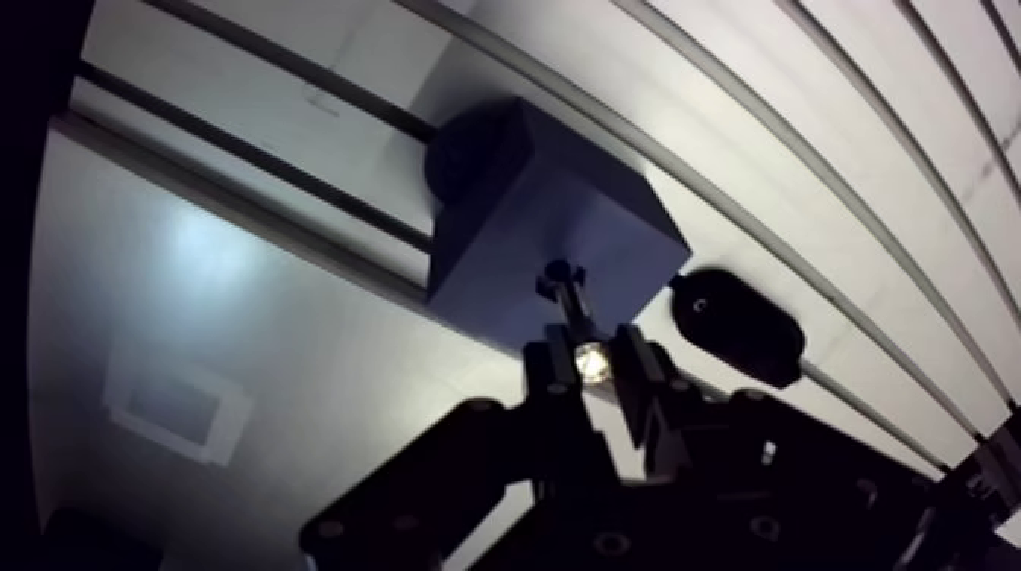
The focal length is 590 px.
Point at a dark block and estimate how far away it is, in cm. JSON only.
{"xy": [547, 202], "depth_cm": 19.9}
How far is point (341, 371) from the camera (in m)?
0.319
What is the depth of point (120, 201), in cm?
25.0
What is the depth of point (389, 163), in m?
0.262
